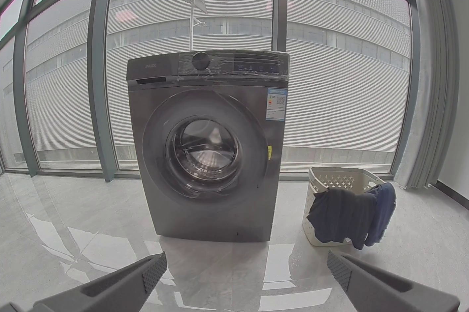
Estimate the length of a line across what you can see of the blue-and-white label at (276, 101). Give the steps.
True span ≈ 10.9 cm
Edges: (275, 120), (277, 88)
Span in the image = √((277 − 275)² + (120 − 88)²) = 32 px
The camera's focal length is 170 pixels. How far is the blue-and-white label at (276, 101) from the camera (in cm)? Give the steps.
Depth = focal length × true span ÷ span in the image = 170 × 10.9 ÷ 32 = 57.9 cm
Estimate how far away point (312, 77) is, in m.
1.223
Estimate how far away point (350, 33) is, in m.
1.056
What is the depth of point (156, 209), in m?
0.742
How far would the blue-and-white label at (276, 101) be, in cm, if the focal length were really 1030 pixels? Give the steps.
Depth = focal length × true span ÷ span in the image = 1030 × 10.9 ÷ 32 = 350.8 cm
